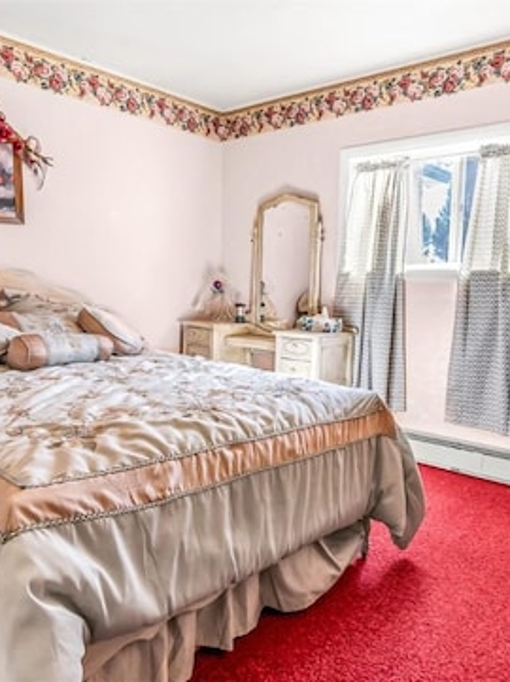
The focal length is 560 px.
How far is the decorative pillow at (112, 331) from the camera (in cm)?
299.2
